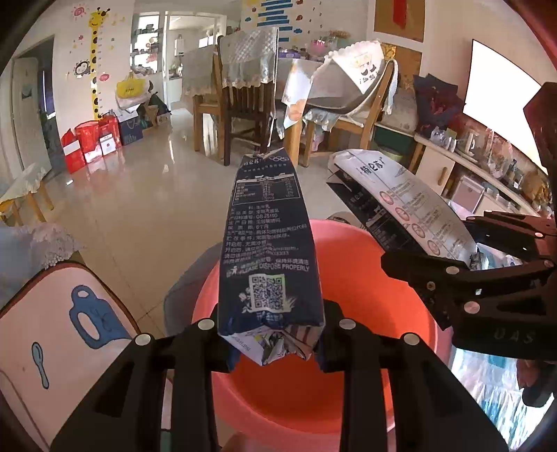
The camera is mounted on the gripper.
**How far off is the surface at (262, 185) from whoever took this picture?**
113 mm, roughly.

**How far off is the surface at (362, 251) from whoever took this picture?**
233 mm, roughly.

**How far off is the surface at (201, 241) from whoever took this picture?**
916 mm, roughly.

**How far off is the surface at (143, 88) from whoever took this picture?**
1828 mm, roughly.

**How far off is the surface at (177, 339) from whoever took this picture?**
70 mm, roughly.

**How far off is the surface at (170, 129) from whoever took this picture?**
2273 mm, roughly.

